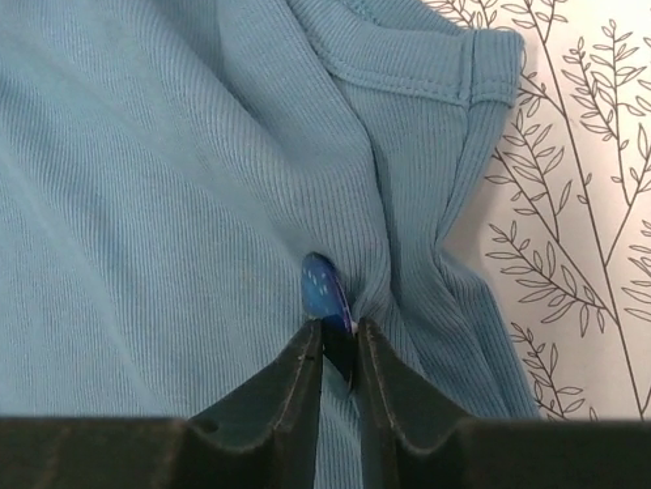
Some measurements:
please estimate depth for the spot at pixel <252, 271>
17.4 cm
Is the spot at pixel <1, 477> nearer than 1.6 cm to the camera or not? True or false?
false
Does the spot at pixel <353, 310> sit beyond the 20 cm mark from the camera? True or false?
false
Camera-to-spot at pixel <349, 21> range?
16.0 cm
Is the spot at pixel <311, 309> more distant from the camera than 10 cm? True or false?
true
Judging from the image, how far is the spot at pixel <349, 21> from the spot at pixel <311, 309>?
8.9 cm
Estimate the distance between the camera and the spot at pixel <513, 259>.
15.2 cm
